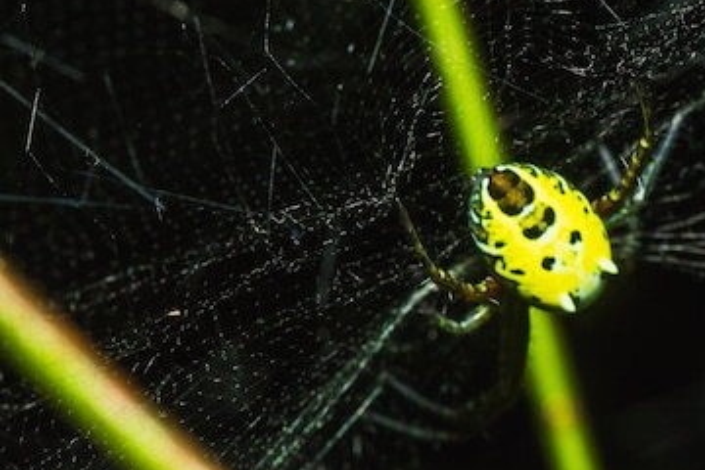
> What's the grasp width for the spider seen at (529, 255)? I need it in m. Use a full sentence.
From the image, the width of the spider seen at (529, 255) is estimated at 0.011 meters.
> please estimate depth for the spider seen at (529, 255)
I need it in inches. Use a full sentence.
The depth of the spider seen at (529, 255) is 3.9 inches.
